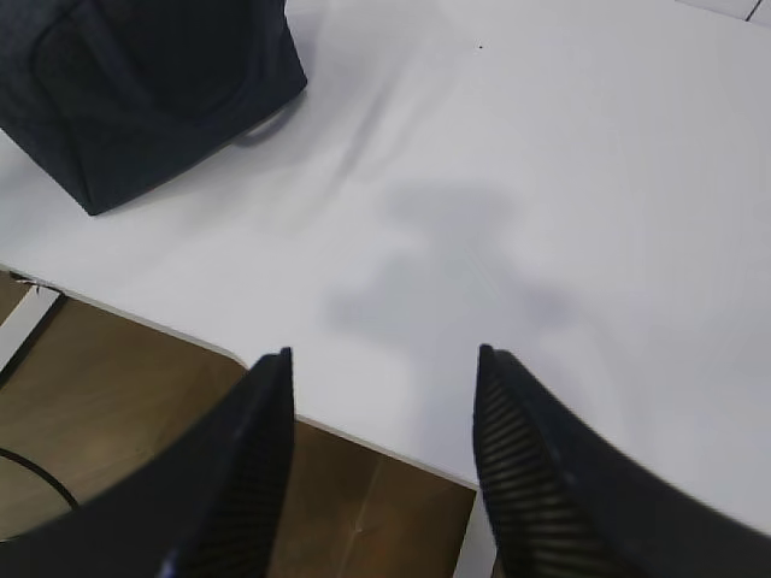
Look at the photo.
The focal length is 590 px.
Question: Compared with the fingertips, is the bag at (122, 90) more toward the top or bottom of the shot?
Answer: top

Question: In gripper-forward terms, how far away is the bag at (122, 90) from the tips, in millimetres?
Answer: 328 mm

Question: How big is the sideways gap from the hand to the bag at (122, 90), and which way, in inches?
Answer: 6.8 in to the left

